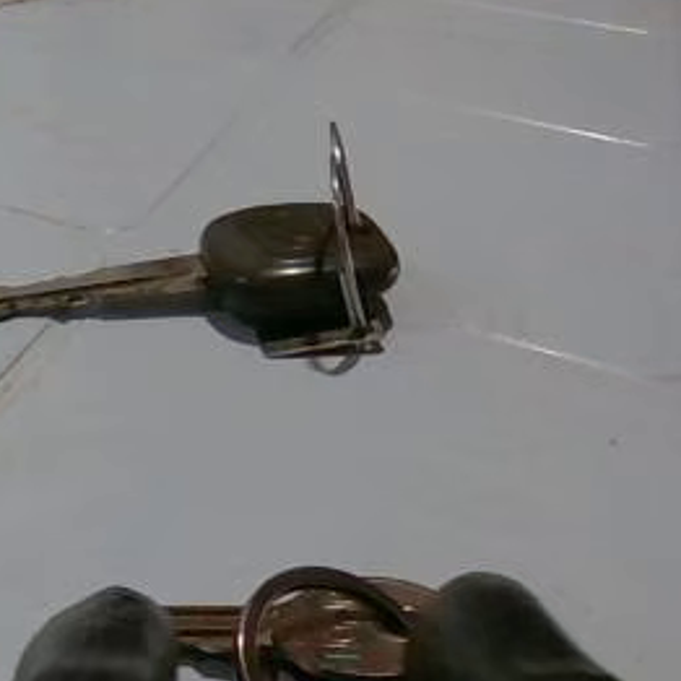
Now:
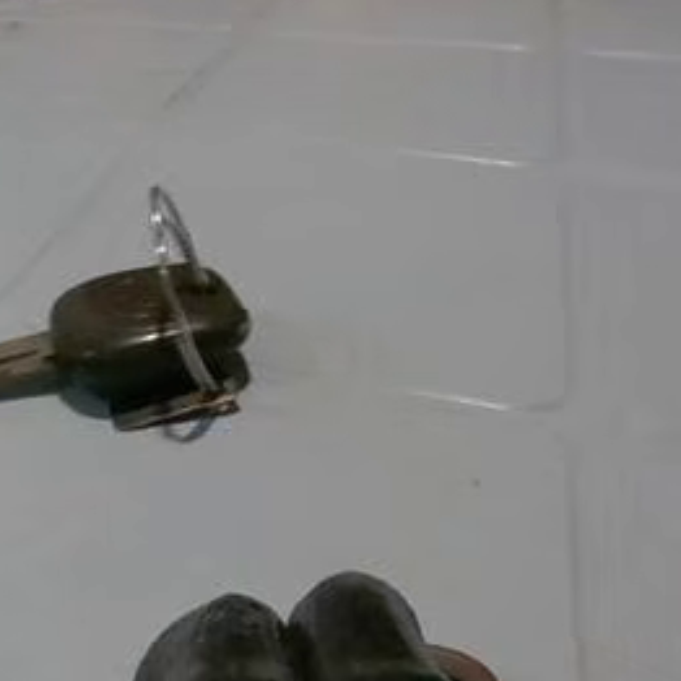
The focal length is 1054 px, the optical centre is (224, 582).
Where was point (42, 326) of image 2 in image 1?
[194, 248]
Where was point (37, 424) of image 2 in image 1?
[185, 343]
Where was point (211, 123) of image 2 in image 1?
[340, 73]
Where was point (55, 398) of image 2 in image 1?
[202, 320]
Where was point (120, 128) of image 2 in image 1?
[251, 68]
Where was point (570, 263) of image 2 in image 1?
out of view
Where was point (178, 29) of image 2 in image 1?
out of view
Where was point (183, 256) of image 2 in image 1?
[322, 198]
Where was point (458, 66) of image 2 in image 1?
[582, 44]
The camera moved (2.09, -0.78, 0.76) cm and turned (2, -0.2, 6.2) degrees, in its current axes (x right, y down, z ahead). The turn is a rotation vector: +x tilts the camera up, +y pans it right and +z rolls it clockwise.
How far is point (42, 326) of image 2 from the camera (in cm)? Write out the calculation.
In image 1: (194, 248)
Lens distortion: small
With the camera's turn undone = (194, 248) rotated by (-2, 0.2, -6.2) degrees = (164, 293)
Parallax in x = 164 − 42 = 122 px
Pixels from centre = 164 − 224 = -60 px
Depth = (focal length × move right − pixels from centre × move ahead) / parallax = (1054 × 2.09 − (-60) × 0.76) / 122 = (2202.86 − (-45.6)) / 122 = 2248.46 / 122 = 18.4 cm
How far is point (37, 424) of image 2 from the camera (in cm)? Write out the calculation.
In image 1: (185, 343)
Lens distortion: small
With the camera's turn undone = (185, 343) rotated by (-2, 0.2, -6.2) degrees = (166, 387)
Parallax in x = 166 − 37 = 129 px
Pixels from centre = 166 − 224 = -58 px
Depth = (focal length × move right − pixels from centre × move ahead) / parallax = (1054 × 2.09 − (-58) × 0.76) / 129 = (2202.86 − (-44.08)) / 129 = 2246.94 / 129 = 17.4 cm
